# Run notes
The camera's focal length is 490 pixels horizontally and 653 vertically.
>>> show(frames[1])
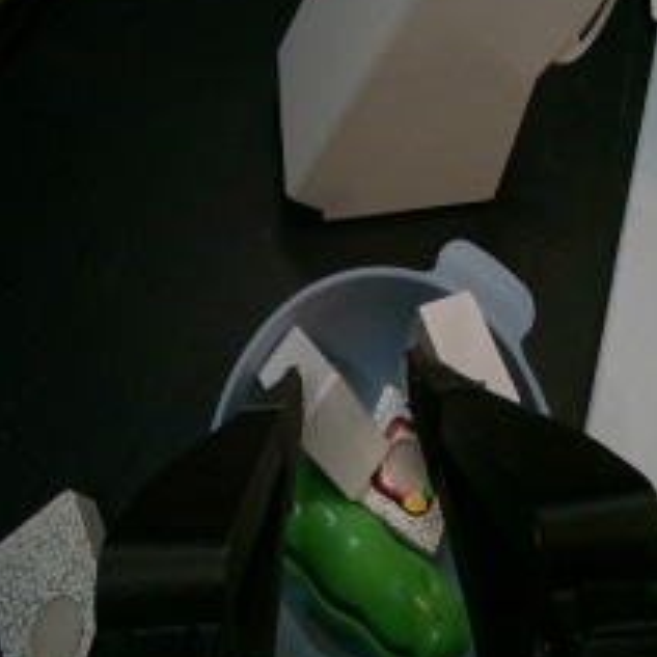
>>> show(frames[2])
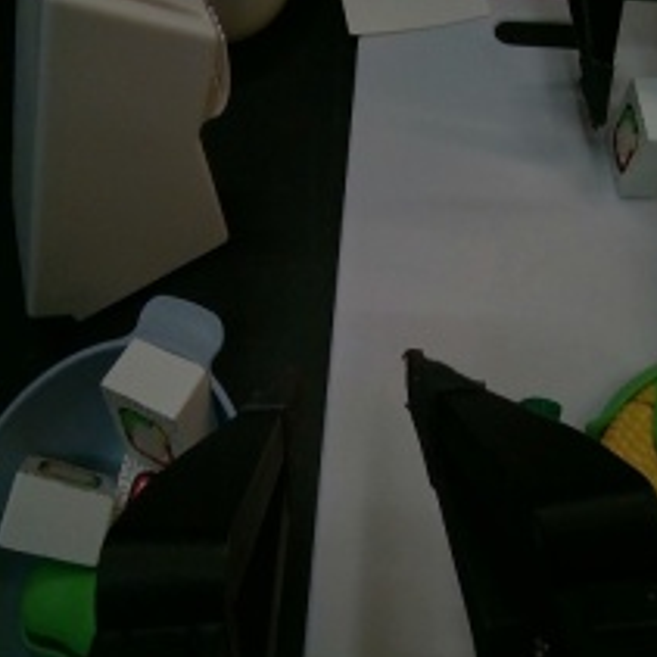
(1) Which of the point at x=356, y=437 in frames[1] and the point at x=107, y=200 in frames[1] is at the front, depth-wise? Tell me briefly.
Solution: The point at x=356, y=437 in frames[1] is closest.
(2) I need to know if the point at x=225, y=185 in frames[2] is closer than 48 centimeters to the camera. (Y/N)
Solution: Y
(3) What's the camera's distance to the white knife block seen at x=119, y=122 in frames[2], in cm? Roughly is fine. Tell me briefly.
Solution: Close to 21 centimeters.
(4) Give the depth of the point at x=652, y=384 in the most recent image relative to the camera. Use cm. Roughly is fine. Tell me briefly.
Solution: Looks like 22 centimeters.
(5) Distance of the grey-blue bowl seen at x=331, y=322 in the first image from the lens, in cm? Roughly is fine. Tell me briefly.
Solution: Looks like 20 centimeters.
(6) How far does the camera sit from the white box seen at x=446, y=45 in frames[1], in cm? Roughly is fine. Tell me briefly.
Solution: Maybe 18 centimeters.
